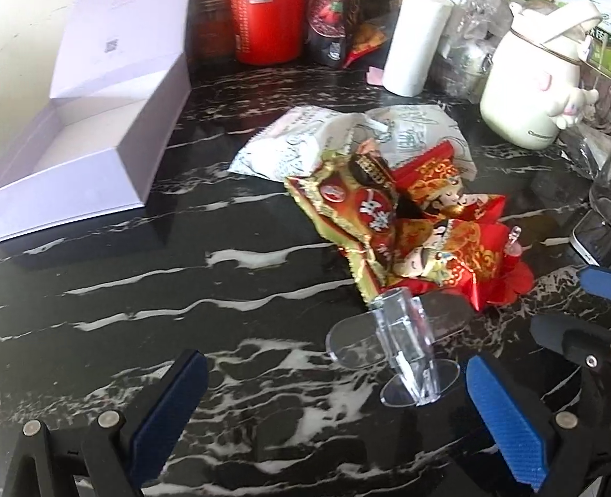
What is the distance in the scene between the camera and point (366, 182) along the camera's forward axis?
0.160 m

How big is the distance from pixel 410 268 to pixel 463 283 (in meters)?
0.032

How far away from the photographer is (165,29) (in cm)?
31.3

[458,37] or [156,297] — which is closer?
[156,297]

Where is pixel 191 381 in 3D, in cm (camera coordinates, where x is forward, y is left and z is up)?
(9.6, 3.9, -4.4)

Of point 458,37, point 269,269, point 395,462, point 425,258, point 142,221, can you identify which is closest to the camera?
point 395,462

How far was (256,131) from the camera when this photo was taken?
0.964 feet

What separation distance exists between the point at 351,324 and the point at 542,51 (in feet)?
0.973

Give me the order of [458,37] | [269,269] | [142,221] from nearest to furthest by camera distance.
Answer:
[269,269]
[142,221]
[458,37]

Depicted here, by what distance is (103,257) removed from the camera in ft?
0.681

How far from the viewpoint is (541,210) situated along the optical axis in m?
0.223

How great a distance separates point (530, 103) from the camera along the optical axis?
22.9 centimetres

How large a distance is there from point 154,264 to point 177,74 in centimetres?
23.9

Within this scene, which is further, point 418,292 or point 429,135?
point 429,135

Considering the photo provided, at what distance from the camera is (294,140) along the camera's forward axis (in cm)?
20.1

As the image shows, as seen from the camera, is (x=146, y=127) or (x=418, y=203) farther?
(x=146, y=127)

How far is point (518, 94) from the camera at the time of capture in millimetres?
234

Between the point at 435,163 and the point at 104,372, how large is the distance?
10.28 inches

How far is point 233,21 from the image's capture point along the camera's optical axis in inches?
14.56

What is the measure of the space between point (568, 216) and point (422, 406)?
0.750 feet

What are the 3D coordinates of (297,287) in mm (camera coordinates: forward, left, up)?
(187, 5, -23)

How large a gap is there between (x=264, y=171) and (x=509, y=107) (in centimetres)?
25.2

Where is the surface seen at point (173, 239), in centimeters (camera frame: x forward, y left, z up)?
(21.4, 9.5, 0.7)
